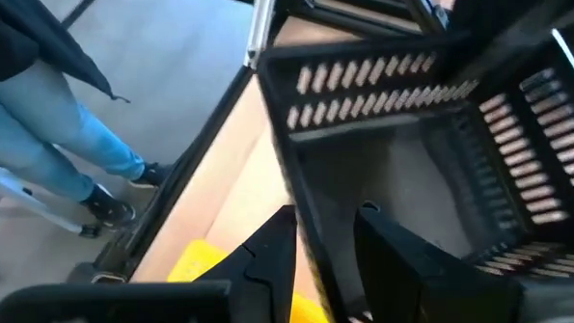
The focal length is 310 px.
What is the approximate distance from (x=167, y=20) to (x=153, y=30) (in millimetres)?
89

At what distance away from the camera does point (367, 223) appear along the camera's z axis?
3.49 inches

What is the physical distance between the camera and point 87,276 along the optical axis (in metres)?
0.28

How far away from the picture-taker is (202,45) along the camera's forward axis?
5.201ft

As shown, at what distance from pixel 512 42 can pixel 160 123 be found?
1.44 metres

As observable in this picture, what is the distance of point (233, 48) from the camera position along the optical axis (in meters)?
1.57

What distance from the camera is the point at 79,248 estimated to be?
4.128 feet

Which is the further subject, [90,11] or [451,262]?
[90,11]

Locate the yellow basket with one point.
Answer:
(203, 264)

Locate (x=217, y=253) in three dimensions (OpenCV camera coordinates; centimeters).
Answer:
(-6.7, 8.9, 30.4)

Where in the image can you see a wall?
[315,250]

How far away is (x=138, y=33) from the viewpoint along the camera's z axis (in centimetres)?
165.4

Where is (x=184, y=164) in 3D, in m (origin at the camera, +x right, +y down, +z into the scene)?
(-0.121, 0.004, 0.375)

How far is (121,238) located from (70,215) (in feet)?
3.96

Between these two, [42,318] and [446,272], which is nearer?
[42,318]

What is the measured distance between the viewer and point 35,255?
1.26 meters

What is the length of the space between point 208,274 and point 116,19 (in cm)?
203.3

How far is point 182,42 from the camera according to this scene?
5.251ft
